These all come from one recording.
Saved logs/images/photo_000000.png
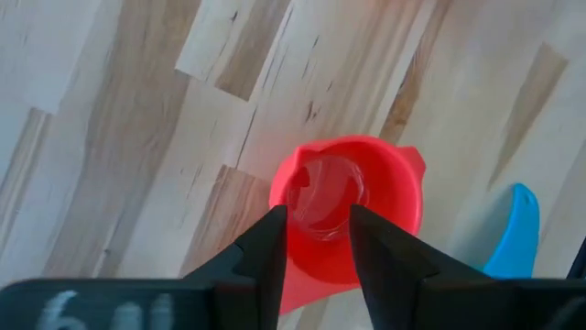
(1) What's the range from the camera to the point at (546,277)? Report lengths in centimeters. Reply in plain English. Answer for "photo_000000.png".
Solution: 25.8 centimetres or so.
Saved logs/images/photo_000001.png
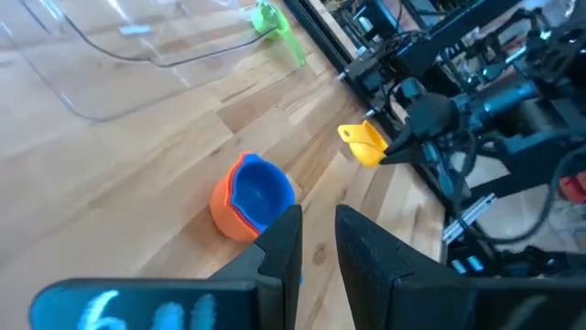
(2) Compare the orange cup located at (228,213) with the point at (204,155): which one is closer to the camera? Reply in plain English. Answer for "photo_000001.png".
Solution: I'd say the orange cup located at (228,213).
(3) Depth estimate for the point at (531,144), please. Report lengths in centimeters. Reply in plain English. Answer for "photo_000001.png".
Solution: The point at (531,144) sits about 29.0 centimetres away.
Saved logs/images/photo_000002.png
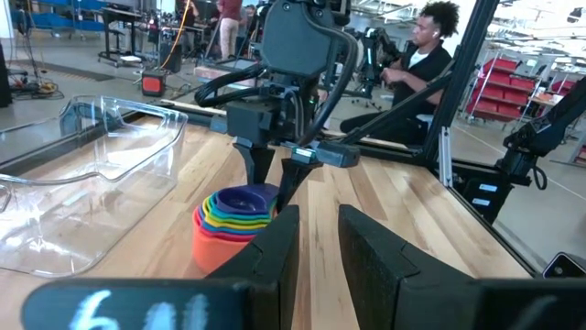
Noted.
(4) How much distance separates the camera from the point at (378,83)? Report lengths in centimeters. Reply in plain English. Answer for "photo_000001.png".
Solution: 65.6 centimetres, roughly.
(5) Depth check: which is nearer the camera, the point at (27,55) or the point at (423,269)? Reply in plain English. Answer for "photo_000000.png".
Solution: Going with the point at (423,269).
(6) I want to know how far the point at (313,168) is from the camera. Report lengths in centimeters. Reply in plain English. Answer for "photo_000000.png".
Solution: Roughly 16.8 centimetres from the viewpoint.
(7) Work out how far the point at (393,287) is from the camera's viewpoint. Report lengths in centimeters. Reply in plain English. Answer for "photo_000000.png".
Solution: Depth: 7.1 centimetres.
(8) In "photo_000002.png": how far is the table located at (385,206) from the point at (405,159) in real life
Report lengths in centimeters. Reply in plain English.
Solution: Estimated: 29.5 centimetres.
